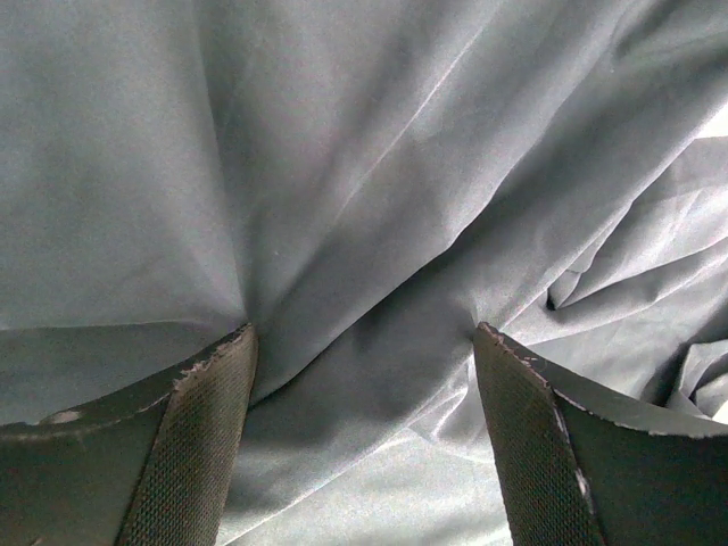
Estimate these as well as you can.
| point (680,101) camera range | 0.155 m |
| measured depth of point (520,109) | 0.136 m |
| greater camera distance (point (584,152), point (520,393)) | Point (584,152) |
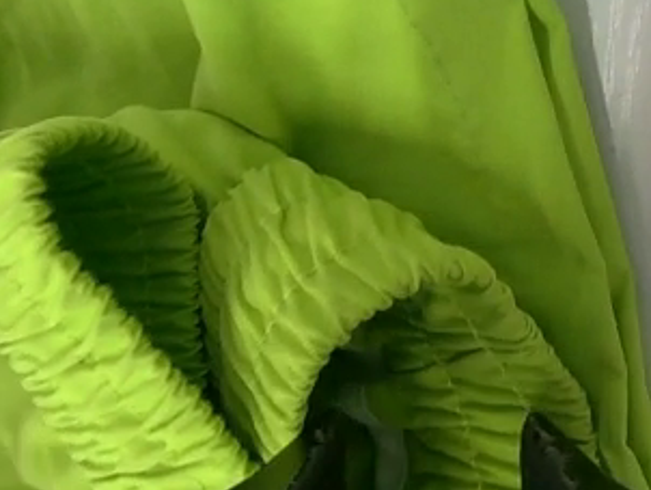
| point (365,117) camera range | 0.159 m |
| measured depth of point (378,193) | 0.166 m |
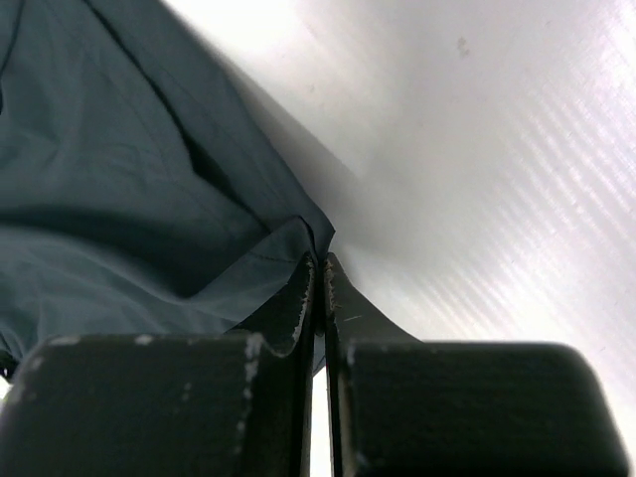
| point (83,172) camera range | 0.186 m |
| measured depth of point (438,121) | 0.141 m |
